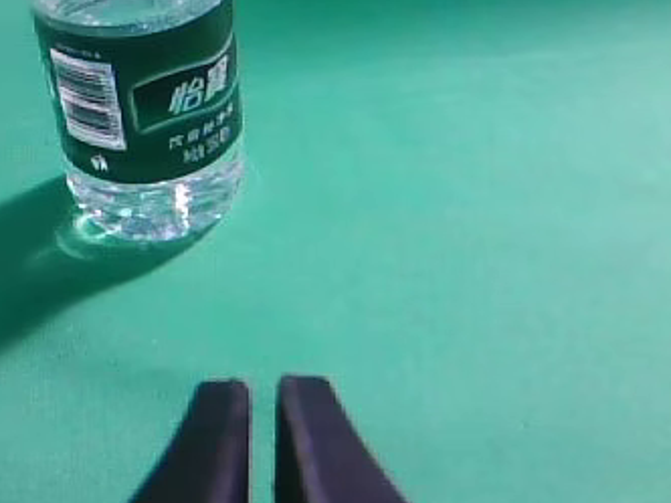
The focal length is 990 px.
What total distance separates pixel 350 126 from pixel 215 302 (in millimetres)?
101

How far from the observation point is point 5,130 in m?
0.37

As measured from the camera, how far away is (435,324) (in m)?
0.30

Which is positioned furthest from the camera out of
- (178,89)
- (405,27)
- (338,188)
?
(405,27)

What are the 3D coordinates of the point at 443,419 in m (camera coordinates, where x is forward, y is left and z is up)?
(0.277, -0.029, -0.045)

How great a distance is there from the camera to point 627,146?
0.36 metres

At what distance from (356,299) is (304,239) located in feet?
0.10

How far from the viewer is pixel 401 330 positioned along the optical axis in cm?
30.0

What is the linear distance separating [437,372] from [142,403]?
0.08 meters

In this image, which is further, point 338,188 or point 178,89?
point 338,188

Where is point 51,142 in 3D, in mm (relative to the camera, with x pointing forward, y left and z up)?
(368, 108, 41)

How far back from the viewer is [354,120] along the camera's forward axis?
1.239 feet

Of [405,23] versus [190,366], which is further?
[405,23]

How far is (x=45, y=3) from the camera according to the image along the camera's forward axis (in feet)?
0.87

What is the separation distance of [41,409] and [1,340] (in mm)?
31

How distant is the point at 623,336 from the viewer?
11.76 inches

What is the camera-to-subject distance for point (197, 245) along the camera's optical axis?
32.6cm
